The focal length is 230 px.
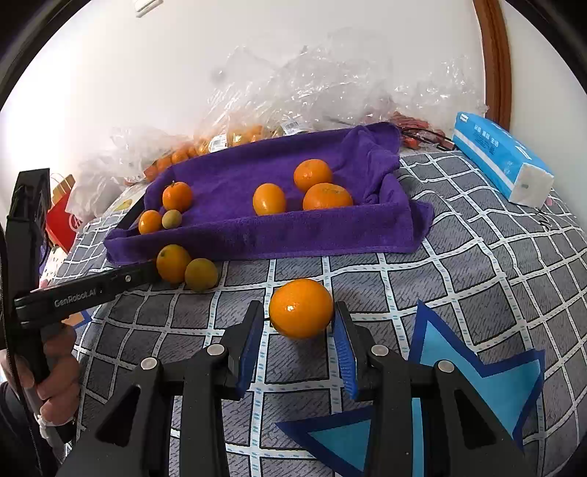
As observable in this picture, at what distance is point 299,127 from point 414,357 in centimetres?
37.4

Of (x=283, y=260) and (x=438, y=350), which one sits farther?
(x=283, y=260)

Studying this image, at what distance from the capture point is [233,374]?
0.223 feet

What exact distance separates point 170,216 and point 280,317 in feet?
0.665

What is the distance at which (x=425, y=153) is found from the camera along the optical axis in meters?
0.273

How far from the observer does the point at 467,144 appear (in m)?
0.226

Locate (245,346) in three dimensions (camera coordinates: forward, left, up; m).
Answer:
(0.080, 0.020, -0.038)

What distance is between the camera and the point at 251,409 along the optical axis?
9.9 centimetres

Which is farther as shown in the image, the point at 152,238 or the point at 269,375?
the point at 152,238

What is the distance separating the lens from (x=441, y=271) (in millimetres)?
136

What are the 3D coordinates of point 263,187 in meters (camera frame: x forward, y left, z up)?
(0.206, 0.032, 0.058)

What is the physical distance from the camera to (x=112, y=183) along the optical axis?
0.487m

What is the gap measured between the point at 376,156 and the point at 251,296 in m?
0.172

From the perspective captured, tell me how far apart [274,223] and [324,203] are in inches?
1.70

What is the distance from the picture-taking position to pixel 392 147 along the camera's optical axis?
11.11 inches

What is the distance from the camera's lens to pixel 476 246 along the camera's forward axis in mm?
134

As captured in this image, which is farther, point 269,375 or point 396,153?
point 396,153

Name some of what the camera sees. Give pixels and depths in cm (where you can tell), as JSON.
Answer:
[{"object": "blue tissue pack", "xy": [503, 161]}, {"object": "purple towel-lined tray", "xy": [228, 235], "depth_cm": 17.3}, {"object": "grey checked cover", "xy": [477, 264], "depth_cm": 12.5}, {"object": "orange", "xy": [301, 308], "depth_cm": 10.2}, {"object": "red bag", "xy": [61, 224]}, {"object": "yellow-green fruit", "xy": [201, 274], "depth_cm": 16.4}]
